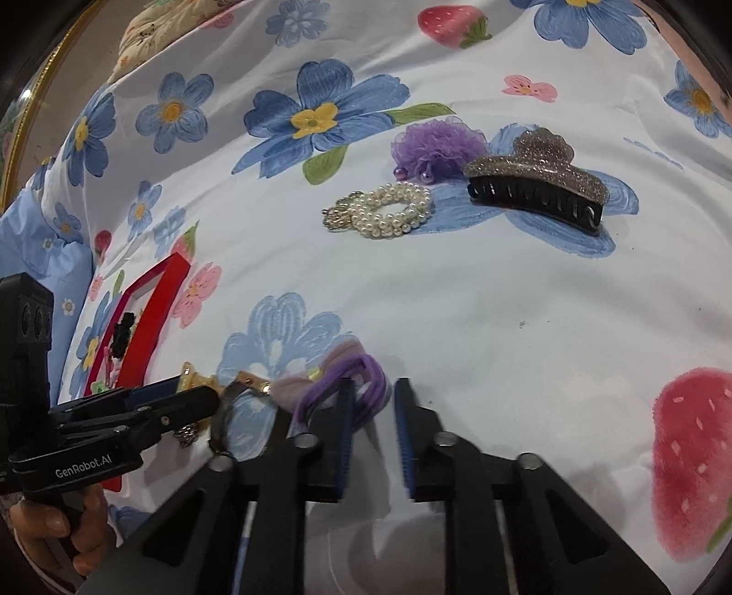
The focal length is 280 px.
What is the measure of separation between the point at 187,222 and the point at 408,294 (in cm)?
39.7

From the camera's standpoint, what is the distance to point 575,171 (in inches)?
4.60

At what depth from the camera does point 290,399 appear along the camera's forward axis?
124 millimetres

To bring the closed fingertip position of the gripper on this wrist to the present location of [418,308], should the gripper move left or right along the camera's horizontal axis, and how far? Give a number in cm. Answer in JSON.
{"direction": "right", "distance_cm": 2.2}

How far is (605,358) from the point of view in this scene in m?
0.092

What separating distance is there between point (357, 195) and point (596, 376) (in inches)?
8.34

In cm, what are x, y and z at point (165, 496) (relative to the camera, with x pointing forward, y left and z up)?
(12.8, 14.8, -13.1)

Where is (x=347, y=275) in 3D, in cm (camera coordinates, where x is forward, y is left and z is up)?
(17.3, 1.5, 2.4)

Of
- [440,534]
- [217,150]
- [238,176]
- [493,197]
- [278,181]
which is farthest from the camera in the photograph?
[217,150]

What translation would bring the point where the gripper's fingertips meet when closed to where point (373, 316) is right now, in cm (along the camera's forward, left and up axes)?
(2.1, 0.0, 3.5)

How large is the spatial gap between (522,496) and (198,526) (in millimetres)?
82

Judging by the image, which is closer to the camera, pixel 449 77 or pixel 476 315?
pixel 476 315

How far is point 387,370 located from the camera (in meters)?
0.131

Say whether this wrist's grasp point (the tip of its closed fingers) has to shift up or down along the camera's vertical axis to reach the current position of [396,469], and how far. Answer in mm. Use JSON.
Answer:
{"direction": "down", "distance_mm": 28}

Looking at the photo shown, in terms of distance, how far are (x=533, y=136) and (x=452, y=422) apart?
0.583ft

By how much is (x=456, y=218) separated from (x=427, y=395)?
0.352 feet

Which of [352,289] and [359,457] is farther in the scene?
[352,289]

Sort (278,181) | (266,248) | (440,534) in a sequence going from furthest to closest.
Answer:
(278,181), (266,248), (440,534)

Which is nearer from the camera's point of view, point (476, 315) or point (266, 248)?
point (476, 315)

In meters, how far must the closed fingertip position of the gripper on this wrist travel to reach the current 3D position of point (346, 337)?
0.035

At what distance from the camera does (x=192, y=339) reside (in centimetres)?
21.0

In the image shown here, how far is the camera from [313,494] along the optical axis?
6.5 cm

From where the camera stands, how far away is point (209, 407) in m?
0.141

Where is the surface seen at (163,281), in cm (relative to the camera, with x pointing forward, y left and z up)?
(25.8, 24.0, 3.8)

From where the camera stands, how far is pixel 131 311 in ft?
1.112

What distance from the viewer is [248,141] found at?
37.7 cm

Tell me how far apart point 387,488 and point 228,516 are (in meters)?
0.069
